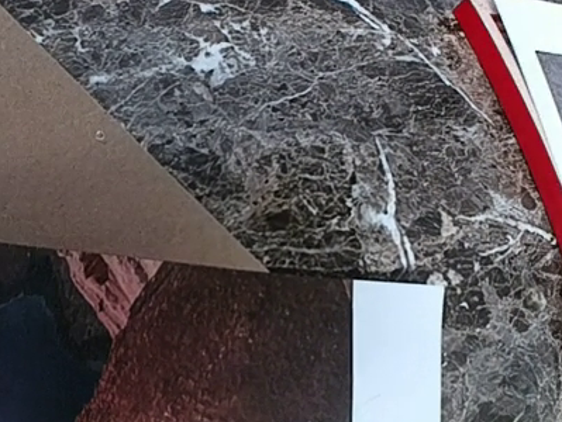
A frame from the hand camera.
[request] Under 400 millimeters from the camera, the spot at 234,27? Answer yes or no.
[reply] Yes.
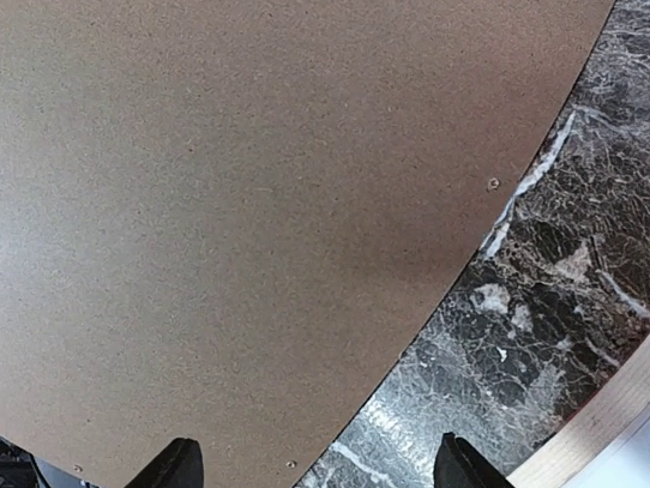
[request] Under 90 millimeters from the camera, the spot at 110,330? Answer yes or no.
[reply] No.
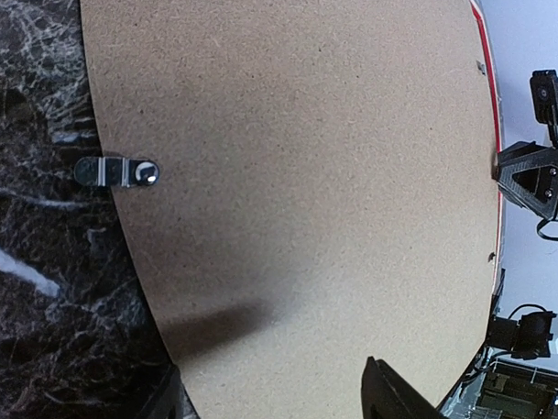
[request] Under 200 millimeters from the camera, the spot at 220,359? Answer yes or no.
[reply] Yes.
